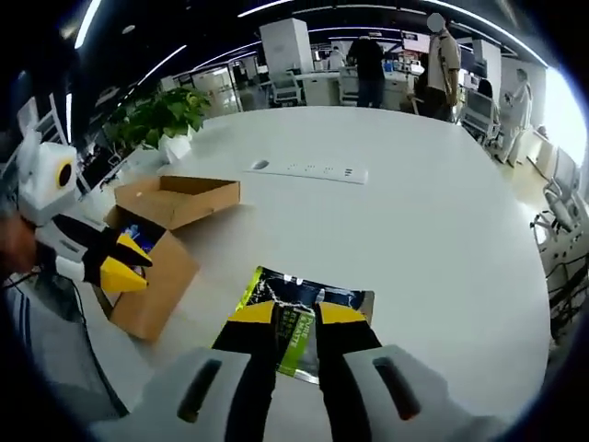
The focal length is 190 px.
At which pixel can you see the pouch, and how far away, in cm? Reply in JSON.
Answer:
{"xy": [308, 299], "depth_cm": 21.4}

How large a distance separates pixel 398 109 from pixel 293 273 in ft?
9.366

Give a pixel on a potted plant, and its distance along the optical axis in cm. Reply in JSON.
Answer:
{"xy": [161, 115], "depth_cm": 48.6}

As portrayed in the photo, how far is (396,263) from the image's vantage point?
0.747 ft

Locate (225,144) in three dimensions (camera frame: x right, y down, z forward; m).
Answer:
(-0.254, -0.270, 0.645)

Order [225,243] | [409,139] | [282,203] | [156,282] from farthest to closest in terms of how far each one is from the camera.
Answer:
[409,139], [282,203], [225,243], [156,282]

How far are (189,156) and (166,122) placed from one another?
0.562 ft

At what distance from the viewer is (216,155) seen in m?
0.583

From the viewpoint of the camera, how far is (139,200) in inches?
13.53

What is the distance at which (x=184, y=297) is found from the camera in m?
0.237

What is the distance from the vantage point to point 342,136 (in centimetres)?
52.6

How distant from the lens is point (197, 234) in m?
0.328

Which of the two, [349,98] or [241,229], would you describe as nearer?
[241,229]

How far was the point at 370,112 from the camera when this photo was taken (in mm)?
690

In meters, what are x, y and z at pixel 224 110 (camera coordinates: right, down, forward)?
(-2.038, -3.088, 4.691)

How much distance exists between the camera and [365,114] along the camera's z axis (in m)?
0.676

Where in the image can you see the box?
[170, 216]

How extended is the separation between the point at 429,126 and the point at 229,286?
0.814m

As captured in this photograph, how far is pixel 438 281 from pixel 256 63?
621.8cm

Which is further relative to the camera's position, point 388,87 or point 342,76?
point 342,76
